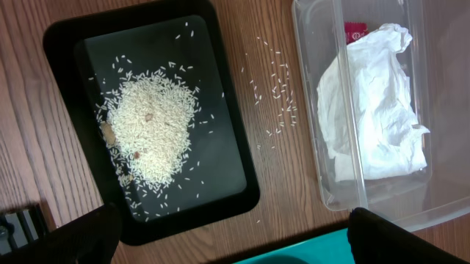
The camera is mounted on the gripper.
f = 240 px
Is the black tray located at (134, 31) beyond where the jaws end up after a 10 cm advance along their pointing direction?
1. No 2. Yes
2.
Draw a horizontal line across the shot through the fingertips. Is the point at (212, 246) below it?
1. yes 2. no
1.
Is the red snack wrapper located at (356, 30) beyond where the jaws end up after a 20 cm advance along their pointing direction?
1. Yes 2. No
1.
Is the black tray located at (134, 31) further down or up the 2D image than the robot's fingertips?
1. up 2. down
1.
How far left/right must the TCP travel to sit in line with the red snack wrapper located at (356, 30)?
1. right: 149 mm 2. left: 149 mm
1.
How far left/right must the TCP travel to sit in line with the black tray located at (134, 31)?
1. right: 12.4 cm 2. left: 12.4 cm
2.
